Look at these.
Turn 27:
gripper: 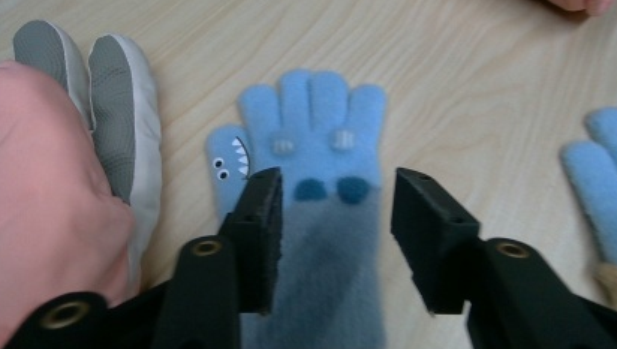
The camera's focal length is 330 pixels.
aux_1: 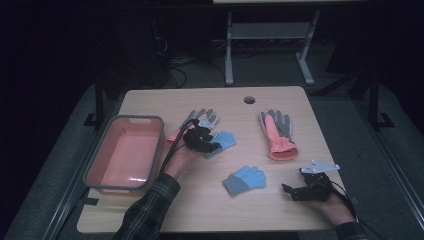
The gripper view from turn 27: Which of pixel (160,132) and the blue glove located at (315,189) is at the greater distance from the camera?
The farther one is pixel (160,132).
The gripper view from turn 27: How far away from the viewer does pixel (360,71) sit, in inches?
About 7.2 inches from the camera.
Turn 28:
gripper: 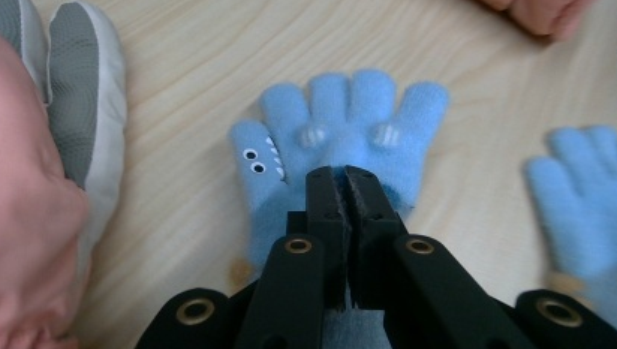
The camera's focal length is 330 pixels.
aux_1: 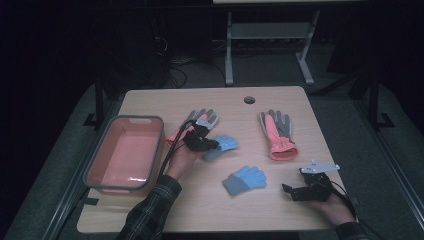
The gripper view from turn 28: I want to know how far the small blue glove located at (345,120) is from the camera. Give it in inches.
That's 6.0 inches.
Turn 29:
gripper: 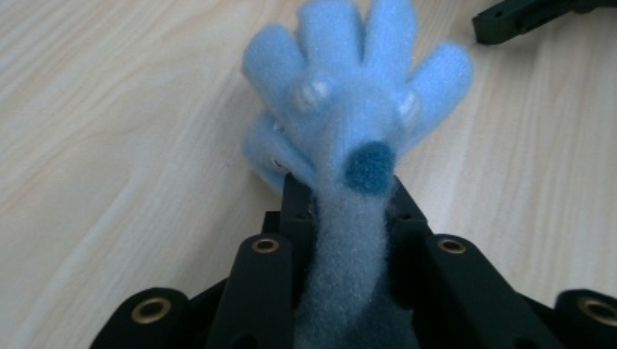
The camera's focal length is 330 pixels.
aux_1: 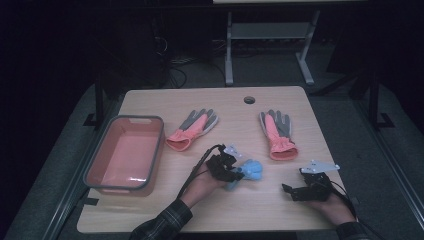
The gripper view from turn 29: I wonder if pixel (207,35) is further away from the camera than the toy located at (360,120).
Yes
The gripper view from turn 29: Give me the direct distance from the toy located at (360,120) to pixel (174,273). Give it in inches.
The distance is about 3.4 inches.
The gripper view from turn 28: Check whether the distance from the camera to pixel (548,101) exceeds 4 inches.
Yes
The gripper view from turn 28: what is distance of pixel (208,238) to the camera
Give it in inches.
The camera is 5.3 inches from pixel (208,238).
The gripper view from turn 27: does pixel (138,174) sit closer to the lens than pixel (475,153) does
Yes
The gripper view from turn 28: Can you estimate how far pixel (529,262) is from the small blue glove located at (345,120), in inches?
Just about 4.2 inches.
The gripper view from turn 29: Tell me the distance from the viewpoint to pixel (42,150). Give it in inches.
4.9 inches.
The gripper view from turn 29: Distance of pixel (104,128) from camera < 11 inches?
Yes
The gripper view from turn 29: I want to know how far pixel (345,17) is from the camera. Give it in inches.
Roughly 3.9 inches from the viewpoint.
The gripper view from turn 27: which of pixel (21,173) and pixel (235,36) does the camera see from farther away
Pixel (235,36), it's more distant.
